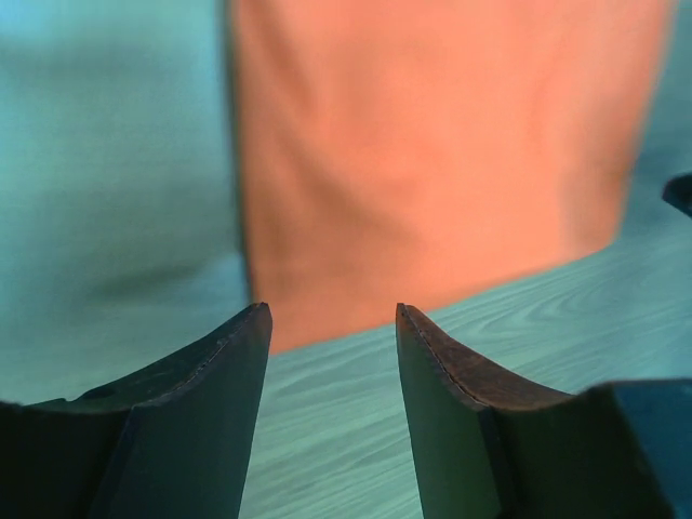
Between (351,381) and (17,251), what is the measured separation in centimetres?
16.2

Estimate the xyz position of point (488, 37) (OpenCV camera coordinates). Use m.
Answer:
(0.063, -0.104, 0.191)

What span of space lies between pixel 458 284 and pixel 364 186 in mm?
98

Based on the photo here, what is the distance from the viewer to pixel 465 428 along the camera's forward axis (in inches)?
2.43

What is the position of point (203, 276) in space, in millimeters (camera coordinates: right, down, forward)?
(-59, 4, 171)

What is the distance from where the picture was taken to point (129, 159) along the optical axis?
144mm

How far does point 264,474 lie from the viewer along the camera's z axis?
226mm

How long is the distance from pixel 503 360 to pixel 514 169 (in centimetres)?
14.2

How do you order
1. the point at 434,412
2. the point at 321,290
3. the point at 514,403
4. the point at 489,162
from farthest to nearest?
the point at 489,162
the point at 321,290
the point at 434,412
the point at 514,403

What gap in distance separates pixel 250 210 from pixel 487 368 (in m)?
0.116

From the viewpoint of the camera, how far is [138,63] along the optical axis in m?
0.136

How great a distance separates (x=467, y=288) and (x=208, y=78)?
181mm

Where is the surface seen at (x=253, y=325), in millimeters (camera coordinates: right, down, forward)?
(-28, 18, 124)

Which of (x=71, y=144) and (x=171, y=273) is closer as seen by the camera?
(x=71, y=144)

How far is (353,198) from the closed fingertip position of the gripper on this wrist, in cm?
6.0

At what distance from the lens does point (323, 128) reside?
0.540 ft

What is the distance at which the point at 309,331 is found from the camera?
207mm

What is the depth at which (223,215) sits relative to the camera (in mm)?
167

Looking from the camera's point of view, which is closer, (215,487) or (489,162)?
(215,487)

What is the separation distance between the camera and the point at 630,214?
32.6cm

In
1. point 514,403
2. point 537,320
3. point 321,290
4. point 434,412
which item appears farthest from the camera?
point 537,320

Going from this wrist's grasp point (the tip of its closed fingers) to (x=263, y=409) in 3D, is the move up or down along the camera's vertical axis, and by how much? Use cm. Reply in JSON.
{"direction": "down", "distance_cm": 5.5}

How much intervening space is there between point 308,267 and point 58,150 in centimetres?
10.2

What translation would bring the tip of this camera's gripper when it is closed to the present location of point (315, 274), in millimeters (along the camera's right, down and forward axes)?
(-10, -12, 47)

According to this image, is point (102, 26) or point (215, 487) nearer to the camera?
point (215, 487)

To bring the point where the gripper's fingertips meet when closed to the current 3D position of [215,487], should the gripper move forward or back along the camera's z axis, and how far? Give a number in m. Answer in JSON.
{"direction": "back", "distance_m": 0.061}

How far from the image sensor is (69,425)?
44 mm
